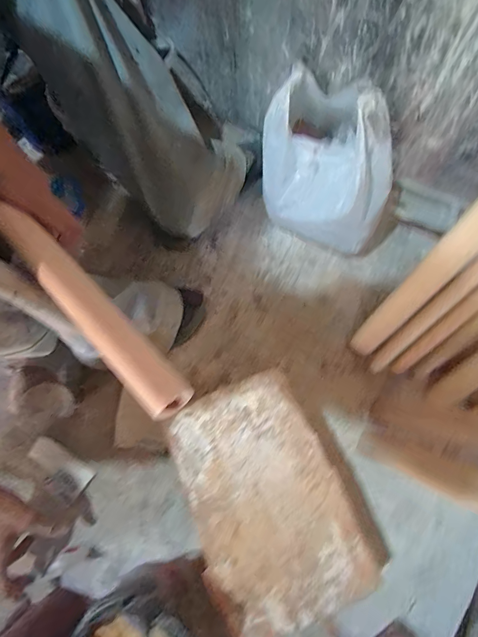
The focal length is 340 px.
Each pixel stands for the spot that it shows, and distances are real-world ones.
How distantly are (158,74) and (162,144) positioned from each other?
0.096 meters

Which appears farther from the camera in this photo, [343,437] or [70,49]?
[343,437]

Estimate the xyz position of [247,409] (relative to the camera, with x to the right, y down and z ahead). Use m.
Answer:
(0.011, 0.117, 0.440)

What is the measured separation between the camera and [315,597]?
38.3cm

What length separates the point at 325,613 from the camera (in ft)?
1.249

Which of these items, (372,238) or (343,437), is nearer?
(343,437)

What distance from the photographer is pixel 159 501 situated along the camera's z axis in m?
0.492

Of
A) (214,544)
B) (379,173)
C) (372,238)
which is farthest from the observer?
(372,238)

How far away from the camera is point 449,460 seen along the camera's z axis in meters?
0.350

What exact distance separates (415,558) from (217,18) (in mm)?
790

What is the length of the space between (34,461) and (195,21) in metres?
0.685

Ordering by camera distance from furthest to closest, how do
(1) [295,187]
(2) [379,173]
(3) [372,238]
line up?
(3) [372,238] > (1) [295,187] > (2) [379,173]

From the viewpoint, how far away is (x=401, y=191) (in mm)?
602

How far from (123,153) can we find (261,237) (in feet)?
0.816

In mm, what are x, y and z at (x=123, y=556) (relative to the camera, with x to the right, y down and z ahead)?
(-159, 328, 476)

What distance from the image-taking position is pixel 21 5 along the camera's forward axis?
387mm

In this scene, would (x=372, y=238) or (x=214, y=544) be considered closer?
(x=214, y=544)

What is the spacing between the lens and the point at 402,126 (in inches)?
19.54

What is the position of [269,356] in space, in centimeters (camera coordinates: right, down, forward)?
(4.8, 6.0, 54.6)

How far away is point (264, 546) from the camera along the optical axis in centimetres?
40.2

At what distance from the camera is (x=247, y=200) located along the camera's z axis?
59.6 centimetres

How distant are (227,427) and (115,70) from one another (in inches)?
18.91

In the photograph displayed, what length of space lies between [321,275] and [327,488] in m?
0.320
